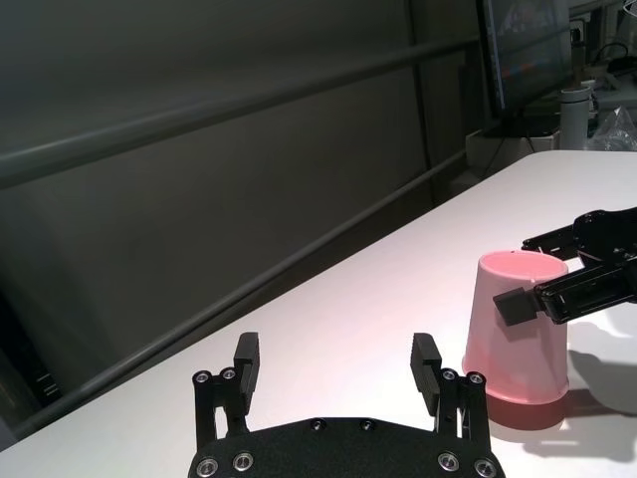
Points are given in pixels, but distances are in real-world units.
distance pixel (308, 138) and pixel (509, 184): 59.1 centimeters.
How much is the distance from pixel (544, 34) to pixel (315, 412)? 134.4 centimeters.
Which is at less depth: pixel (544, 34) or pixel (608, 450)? Pixel (608, 450).
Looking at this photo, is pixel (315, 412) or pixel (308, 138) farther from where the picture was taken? Pixel (308, 138).
